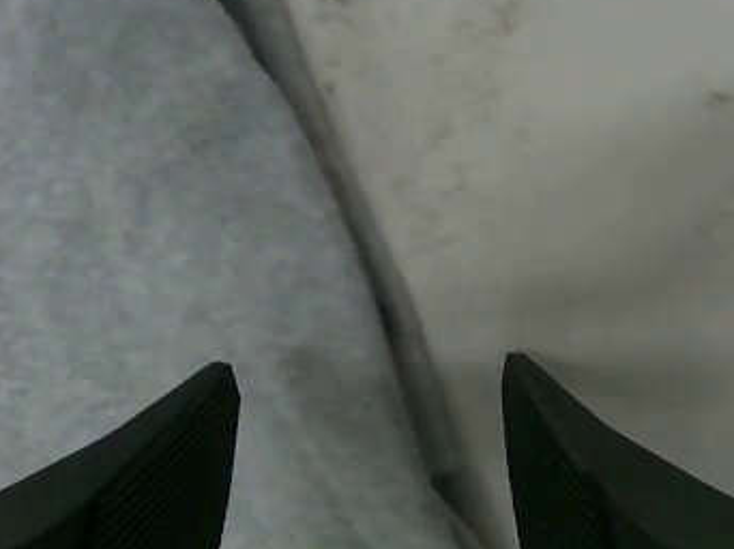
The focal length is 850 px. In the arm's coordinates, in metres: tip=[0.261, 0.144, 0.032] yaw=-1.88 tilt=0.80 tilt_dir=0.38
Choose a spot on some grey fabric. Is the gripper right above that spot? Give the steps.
Grey fabric: pixel (41, 196)
Spot straight below the gripper: (419, 345)
Error right in the image ≈ -0.102 m
Error up in the image ≈ 0.021 m
Image right, in the arm's axes = (cos(yaw), sin(yaw)) = (cos(-1.88), sin(-1.88)) = (-0.304, -0.953)
Image up, in the arm's axes = (-sin(yaw), cos(yaw)) = (0.953, -0.304)
Move = error right * image right + error up * image up = -0.102 * (-0.304, -0.953) + 0.021 * (0.953, -0.304) = (0.051, 0.091) m
New position = tip + move = (0.261, 0.144) + (0.051, 0.091) = (0.312, 0.235) m
Distance to move = sqrt(0.051^2 + 0.091^2) = 0.104 m
Lined up (within 0.02 m)? 0.104 >= 0.02, so no
